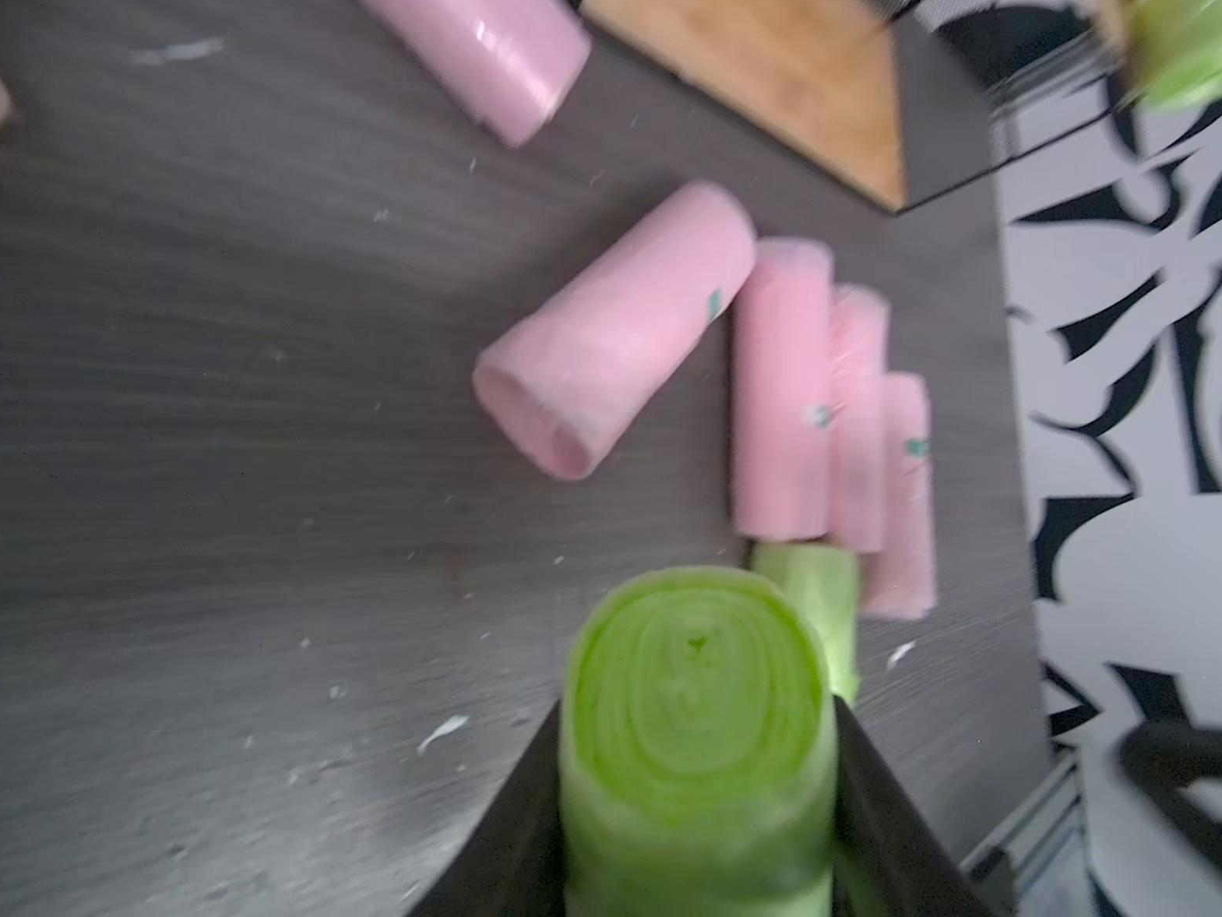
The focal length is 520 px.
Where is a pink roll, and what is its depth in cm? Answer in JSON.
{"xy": [579, 363], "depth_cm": 17.8}
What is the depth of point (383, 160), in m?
0.18
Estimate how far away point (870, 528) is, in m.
0.29
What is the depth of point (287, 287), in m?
0.16
